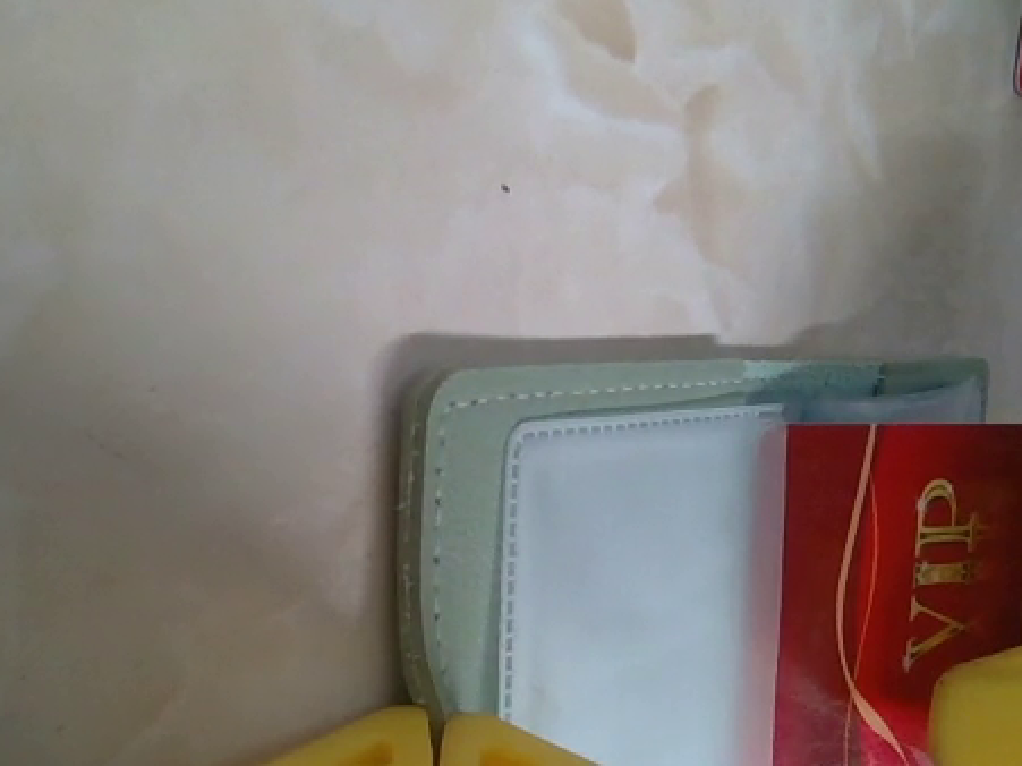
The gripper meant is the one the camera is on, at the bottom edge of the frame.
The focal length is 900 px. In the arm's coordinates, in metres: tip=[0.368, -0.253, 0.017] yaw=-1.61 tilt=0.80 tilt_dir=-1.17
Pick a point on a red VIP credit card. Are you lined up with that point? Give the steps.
Red VIP credit card: pixel (898, 608)
Where the gripper would land if it went straight down: (417, 748)
Gap right in the picture ≈ 0.075 m
Gap up in the picture ≈ 0.004 m
Picture right, in the arm's axes = (cos(yaw), sin(yaw)) = (cos(-1.61), sin(-1.61)) = (-0.039, -0.999)
Picture up, in the arm's axes = (-sin(yaw), cos(yaw)) = (0.999, -0.039)
Move = gap right × picture right + gap up × picture up = 0.075 × (-0.039, -0.999) + 0.004 × (0.999, -0.039) = (0.001, -0.075) m
Target = tip + move = (0.368, -0.253) + (0.001, -0.075) = (0.369, -0.328) m
Distance to move = √(0.001² + (-0.075)²) = 0.075 m
Lined up (within 0.02 m)? 0.075 ≥ 0.02, so no
